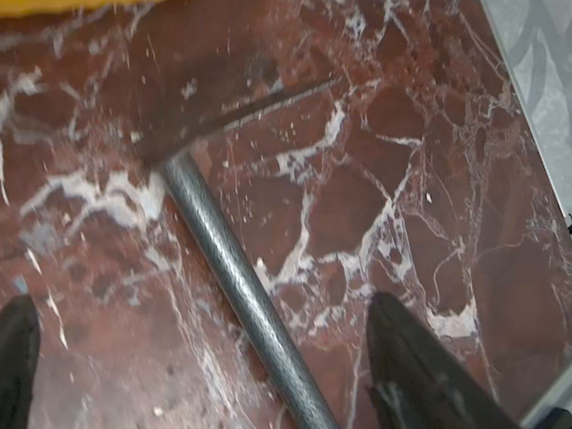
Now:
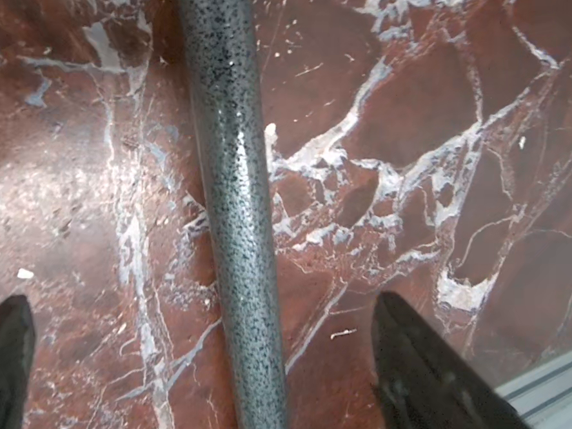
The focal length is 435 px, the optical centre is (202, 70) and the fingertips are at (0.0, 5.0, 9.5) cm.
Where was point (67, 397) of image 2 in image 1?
out of view
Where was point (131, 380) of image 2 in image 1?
out of view
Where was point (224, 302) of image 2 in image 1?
[280, 390]
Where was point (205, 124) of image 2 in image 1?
[220, 277]
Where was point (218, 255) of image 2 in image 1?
[263, 357]
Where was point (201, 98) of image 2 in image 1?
[212, 263]
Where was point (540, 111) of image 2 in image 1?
[428, 173]
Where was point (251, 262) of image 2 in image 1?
[279, 346]
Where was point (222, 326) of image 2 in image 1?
[287, 409]
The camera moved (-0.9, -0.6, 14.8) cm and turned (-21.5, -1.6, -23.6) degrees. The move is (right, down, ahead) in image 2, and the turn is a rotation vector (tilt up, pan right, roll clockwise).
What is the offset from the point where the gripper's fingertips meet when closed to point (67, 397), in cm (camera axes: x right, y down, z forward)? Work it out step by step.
Same point in image 1: out of view, so can't triangulate
Estimated depth ≈ 16.1 cm
Right of the camera ≈ -5.0 cm
Down from the camera ≈ 11.4 cm
Offset = (right, down, depth) - fingertips = (-5.0, 11.4, 16.1) - (0.0, 5.0, 9.5) = (-5.0, 6.4, 6.6) cm
Would closing now pinch that exact spot? no
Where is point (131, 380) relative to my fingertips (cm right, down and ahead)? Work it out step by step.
Same point in image 1: out of view, so can't triangulate
Estimated depth ≈ 17.2 cm
Right of the camera ≈ -2.8 cm
Down from the camera ≈ 11.5 cm
Offset = (right, down, depth) - fingertips = (-2.8, 11.5, 17.2) - (0.0, 5.0, 9.5) = (-2.8, 6.5, 7.7) cm
Would closing now pinch that exact spot? no
